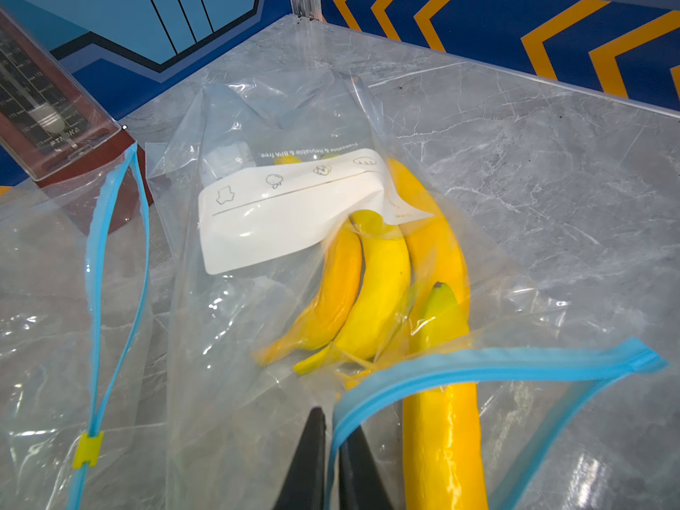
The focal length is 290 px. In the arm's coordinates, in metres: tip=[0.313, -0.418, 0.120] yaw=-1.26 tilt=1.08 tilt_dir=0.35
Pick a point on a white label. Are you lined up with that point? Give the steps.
White label: at (268, 211)
Going straight down, the gripper lands at: (347, 446)
Gap right in the picture ~ -0.047 m
Gap up in the picture ~ 0.125 m
Picture right, in the arm's axes = (cos(yaw), sin(yaw)) = (cos(-1.26), sin(-1.26)) = (0.306, -0.952)
Picture up, in the arm's axes = (-sin(yaw), cos(yaw)) = (0.952, 0.306)
Move = gap right * picture right + gap up * picture up = -0.047 * (0.306, -0.952) + 0.125 * (0.952, 0.306) = (0.105, 0.083) m
Target = tip + move = (0.313, -0.418) + (0.105, 0.083) = (0.418, -0.335) m
Distance to move = sqrt(0.105**2 + 0.083**2) = 0.134 m
Lined up (within 0.02 m)? 0.134 >= 0.02, so no
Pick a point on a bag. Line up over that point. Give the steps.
Bag: at (295, 200)
Going straight down, the gripper lands at: (347, 446)
Gap right in the picture ~ -0.028 m
Gap up in the picture ~ 0.131 m
Picture right, in the arm's axes = (cos(yaw), sin(yaw)) = (cos(-1.26), sin(-1.26)) = (0.306, -0.952)
Picture up, in the arm's axes = (-sin(yaw), cos(yaw)) = (0.952, 0.306)
Move = gap right * picture right + gap up * picture up = -0.028 * (0.306, -0.952) + 0.131 * (0.952, 0.306) = (0.116, 0.067) m
Target = tip + move = (0.313, -0.418) + (0.116, 0.067) = (0.429, -0.351) m
Distance to move = sqrt(0.116**2 + 0.067**2) = 0.134 m
Lined up to begin with (within 0.02 m)? 0.134 >= 0.02, so no
